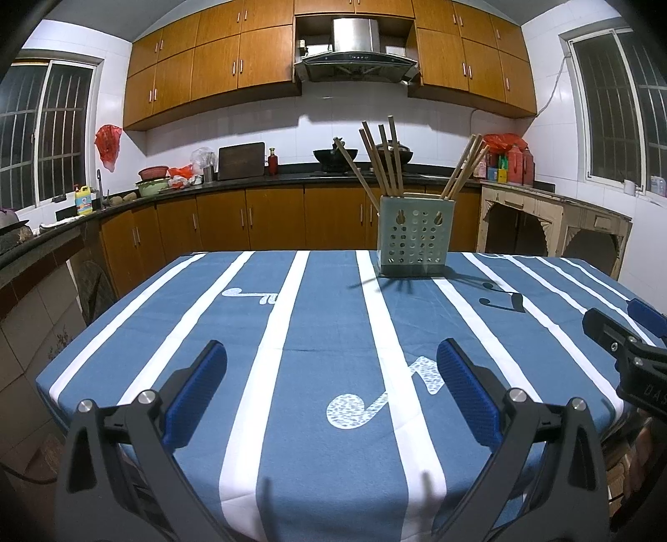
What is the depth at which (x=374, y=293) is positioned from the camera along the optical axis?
401mm

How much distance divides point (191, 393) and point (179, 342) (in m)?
0.248

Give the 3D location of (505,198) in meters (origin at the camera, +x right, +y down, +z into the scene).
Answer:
(0.973, -0.416, 1.168)

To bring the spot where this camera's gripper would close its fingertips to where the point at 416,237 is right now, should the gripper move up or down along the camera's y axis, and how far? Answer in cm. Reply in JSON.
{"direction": "up", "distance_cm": 9.6}

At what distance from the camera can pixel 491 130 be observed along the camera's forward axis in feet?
5.827

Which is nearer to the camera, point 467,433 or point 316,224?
point 467,433

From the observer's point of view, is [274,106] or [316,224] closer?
[316,224]

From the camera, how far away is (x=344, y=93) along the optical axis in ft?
5.740

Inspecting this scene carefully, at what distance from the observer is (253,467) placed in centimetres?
14.2

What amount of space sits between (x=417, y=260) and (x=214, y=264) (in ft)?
1.382

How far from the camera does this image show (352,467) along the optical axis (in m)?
0.146

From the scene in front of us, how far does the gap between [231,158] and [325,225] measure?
1.107 metres

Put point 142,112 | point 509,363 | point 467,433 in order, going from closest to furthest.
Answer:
1. point 467,433
2. point 509,363
3. point 142,112

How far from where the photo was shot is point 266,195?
60.36 inches

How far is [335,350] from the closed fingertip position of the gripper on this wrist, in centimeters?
15.5

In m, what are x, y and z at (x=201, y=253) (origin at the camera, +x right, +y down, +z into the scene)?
(-0.334, -0.047, 0.593)

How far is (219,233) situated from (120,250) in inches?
28.48

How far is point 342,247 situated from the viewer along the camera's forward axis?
1.670 m

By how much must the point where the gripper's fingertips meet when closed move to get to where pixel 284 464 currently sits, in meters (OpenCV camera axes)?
(-0.035, 0.107, 0.017)

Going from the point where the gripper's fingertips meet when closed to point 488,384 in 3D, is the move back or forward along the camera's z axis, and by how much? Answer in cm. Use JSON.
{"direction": "back", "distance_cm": 5.8}

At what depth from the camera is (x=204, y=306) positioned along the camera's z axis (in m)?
0.359

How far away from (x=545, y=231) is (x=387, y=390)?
114.6cm

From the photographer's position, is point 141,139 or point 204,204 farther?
point 141,139

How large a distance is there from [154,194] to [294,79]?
140.0cm

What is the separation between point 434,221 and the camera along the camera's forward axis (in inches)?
16.45

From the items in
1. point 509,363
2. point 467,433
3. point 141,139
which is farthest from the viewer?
point 141,139

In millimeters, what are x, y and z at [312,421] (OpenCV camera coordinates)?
(-17, 125, 188)
